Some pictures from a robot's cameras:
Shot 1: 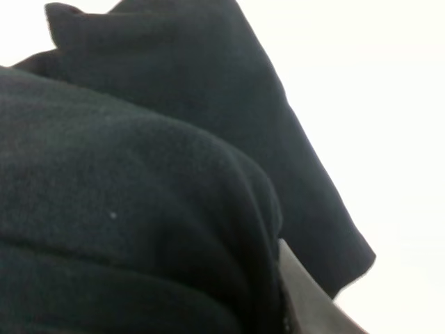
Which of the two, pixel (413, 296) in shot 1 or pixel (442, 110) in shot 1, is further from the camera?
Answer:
Pixel (442, 110) in shot 1.
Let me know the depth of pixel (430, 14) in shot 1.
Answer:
Around 41.2 cm.
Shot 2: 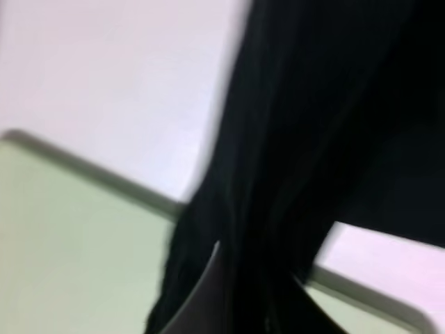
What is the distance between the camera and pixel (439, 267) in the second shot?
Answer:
Around 25.0 cm.
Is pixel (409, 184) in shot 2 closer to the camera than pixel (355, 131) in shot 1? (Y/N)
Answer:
Y.
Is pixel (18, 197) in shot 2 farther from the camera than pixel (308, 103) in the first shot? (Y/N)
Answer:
Y.
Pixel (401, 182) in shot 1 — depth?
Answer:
Around 33.5 cm.
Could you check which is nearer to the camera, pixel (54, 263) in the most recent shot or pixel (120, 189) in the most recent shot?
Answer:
Pixel (120, 189) in the most recent shot.
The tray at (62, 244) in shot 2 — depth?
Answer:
Around 36.2 cm.
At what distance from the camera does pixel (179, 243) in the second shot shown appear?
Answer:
Around 31.2 cm.
